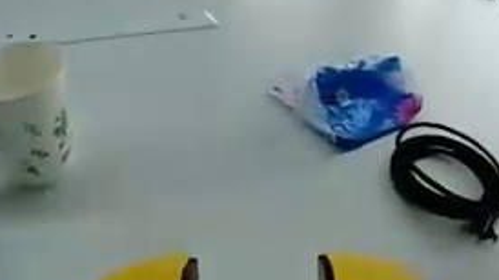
Query: Assuming they are the same real size, which would fill more of this camera's frame, the paper cup or the crinkly blue-and-white plastic packet located at <352, 102>?
Result: the paper cup
Query: Someone says the paper cup is farther from the camera than the crinkly blue-and-white plastic packet located at <352, 102>. Are they right?
Result: no
Query: Nudge the crinkly blue-and-white plastic packet located at <352, 102> a little leftward in the picture: are the paper cup and the crinkly blue-and-white plastic packet located at <352, 102> then closer together or further apart?
Result: closer together
Query: To crop away whatever lies beyond the crinkly blue-and-white plastic packet located at <352, 102>, on the side opposite the paper cup, which edge of the image would you trim, right or left?
Result: right
